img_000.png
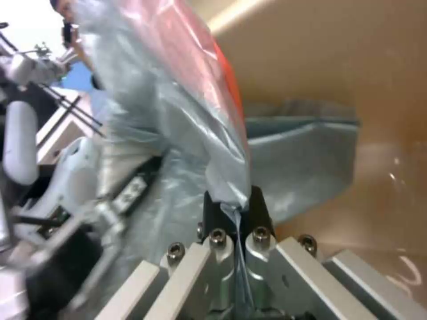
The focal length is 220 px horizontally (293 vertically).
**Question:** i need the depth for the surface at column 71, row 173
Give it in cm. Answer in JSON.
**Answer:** {"estimate_cm": 115.5}

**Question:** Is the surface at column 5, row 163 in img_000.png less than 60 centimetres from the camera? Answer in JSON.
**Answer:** {"estimate": false}

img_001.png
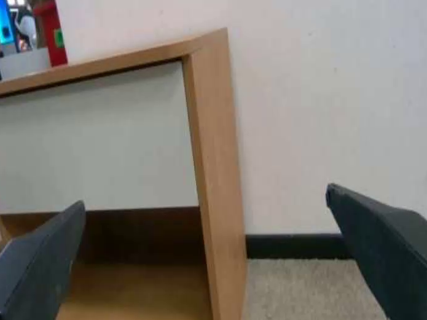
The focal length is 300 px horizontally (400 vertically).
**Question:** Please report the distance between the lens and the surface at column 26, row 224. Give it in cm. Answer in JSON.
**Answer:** {"estimate_cm": 54.3}

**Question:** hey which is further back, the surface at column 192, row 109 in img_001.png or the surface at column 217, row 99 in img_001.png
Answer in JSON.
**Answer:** {"estimate": "surface at column 217, row 99 in img_001.png"}

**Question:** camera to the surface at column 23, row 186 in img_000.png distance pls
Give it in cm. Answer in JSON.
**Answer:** {"estimate_cm": 101.5}

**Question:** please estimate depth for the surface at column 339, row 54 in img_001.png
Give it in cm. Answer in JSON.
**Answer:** {"estimate_cm": 65.2}

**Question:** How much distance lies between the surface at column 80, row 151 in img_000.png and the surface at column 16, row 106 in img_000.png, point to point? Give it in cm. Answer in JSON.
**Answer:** {"estimate_cm": 34.7}

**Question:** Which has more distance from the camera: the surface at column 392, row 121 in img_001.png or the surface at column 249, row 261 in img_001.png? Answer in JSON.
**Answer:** {"estimate": "surface at column 249, row 261 in img_001.png"}

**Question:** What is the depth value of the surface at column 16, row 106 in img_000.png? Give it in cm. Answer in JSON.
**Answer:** {"estimate_cm": 115.2}

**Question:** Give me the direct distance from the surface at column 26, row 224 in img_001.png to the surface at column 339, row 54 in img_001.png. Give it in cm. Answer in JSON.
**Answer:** {"estimate_cm": 68.2}

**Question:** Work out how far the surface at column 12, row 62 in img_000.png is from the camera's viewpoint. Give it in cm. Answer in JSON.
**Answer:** {"estimate_cm": 103.0}

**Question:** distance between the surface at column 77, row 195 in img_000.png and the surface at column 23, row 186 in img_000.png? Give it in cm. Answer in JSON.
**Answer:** {"estimate_cm": 22.6}

